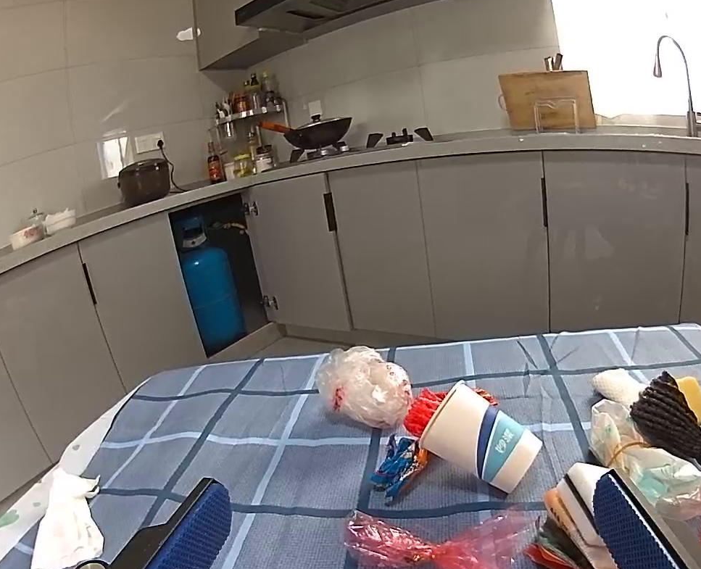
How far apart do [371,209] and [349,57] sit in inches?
40.34

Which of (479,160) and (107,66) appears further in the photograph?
(107,66)

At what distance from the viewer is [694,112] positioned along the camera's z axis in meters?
1.185

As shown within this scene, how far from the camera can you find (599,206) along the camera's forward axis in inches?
45.31

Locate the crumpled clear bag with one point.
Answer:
(363,388)

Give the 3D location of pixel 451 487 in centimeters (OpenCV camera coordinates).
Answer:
(8.5, 17.5, 35.2)

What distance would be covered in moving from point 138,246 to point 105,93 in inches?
38.42

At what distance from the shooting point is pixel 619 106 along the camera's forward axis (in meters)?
1.454

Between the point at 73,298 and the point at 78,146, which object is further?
the point at 78,146

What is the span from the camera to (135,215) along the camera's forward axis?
1510 mm

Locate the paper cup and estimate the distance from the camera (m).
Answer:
(483, 442), 0.321 m

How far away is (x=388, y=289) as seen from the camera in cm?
171.0

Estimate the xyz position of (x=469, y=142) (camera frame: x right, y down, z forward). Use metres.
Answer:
(0.359, -0.456, 1.329)

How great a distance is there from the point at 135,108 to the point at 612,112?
2.198m

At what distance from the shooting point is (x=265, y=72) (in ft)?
7.912

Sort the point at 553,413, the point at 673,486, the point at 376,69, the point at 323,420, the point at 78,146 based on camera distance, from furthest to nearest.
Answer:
1. the point at 376,69
2. the point at 78,146
3. the point at 323,420
4. the point at 553,413
5. the point at 673,486

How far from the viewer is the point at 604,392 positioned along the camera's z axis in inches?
16.47

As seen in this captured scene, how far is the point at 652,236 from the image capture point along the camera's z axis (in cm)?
107.3

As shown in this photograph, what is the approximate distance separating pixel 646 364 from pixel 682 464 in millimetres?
258
